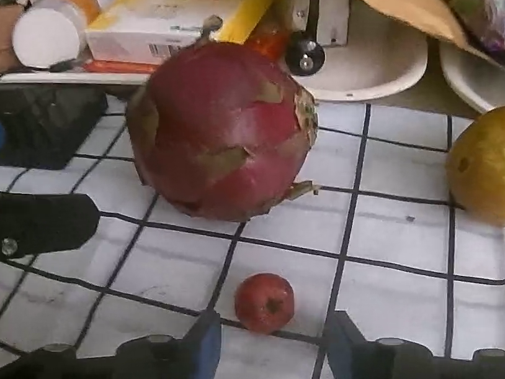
depth at the small red fruit at (265, 302): 163mm
measured depth of the dragon fruit at (221, 131): 163mm
the dragon fruit at (221, 131) ↔ the small red fruit at (265, 302) distance: 62mm
true width of the small red fruit at (265, 302): 23mm
